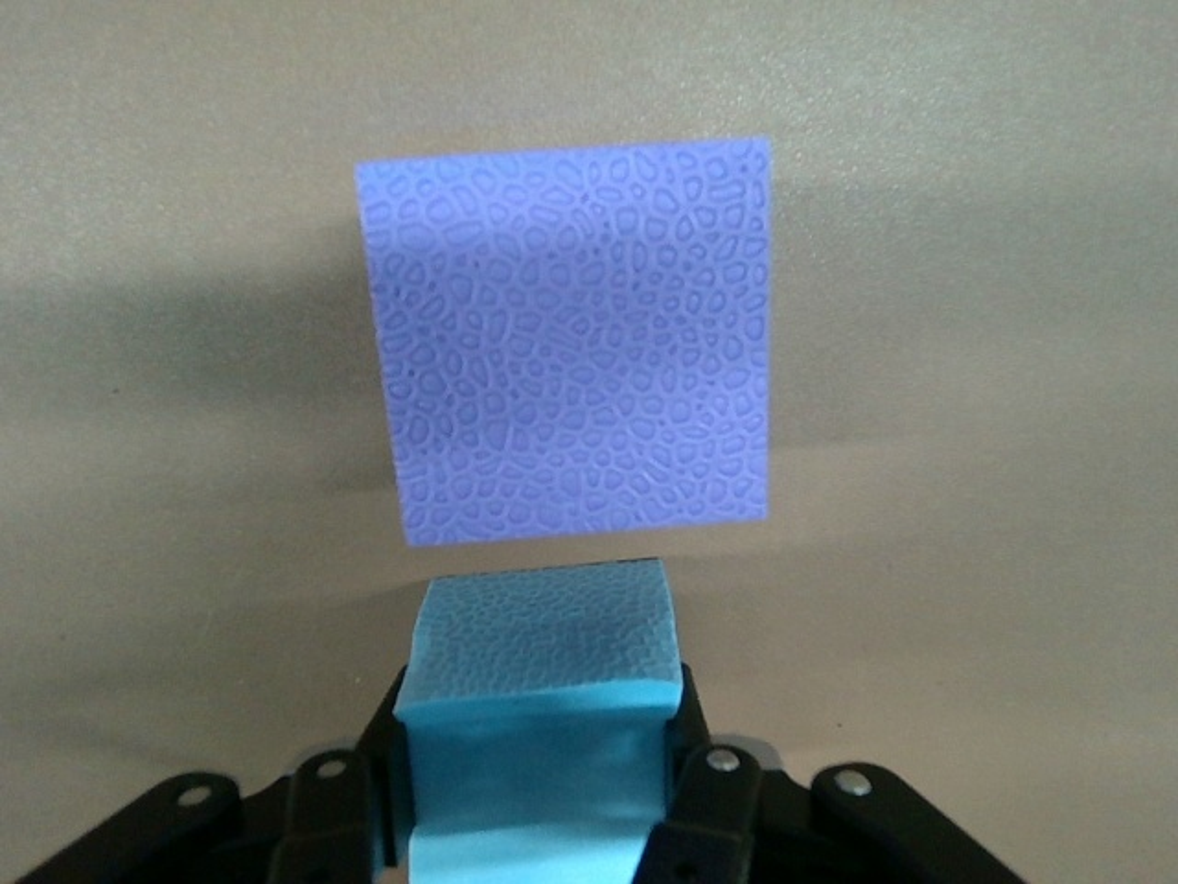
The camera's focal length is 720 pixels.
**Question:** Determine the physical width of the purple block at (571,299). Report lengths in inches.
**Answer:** Around 2.3 in

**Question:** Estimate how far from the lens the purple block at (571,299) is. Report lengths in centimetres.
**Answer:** Around 10.4 cm

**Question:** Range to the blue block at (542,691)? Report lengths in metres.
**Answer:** Around 0.128 m

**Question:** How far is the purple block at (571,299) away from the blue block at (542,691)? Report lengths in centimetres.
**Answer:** Around 7.0 cm

